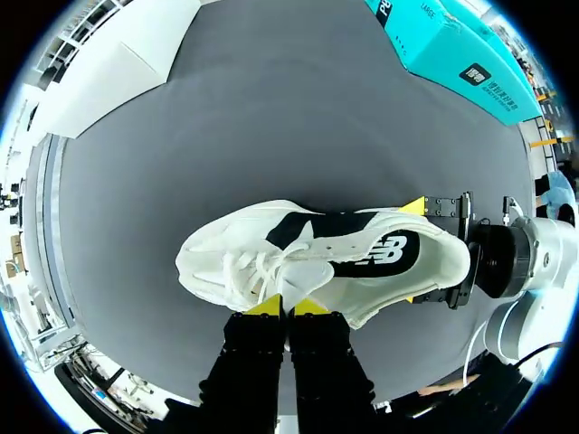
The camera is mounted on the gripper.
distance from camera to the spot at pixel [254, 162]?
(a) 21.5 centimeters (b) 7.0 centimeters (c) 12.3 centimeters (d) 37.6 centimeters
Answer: a
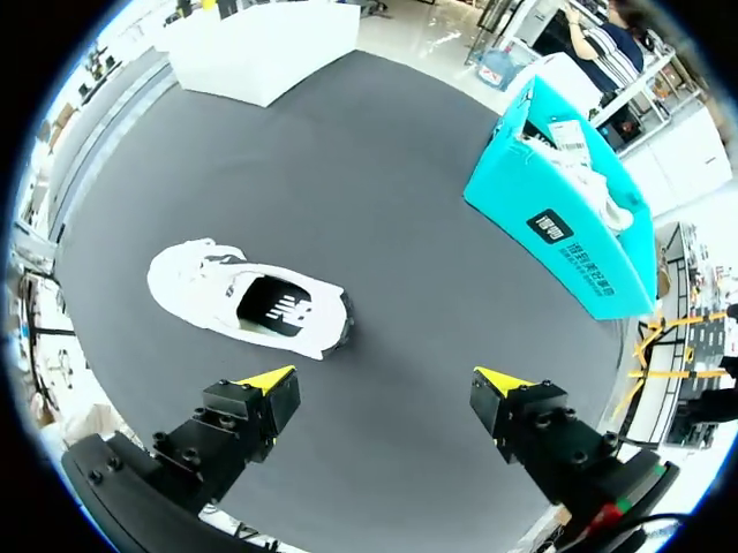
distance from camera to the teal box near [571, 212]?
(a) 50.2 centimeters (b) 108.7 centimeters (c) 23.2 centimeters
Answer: c
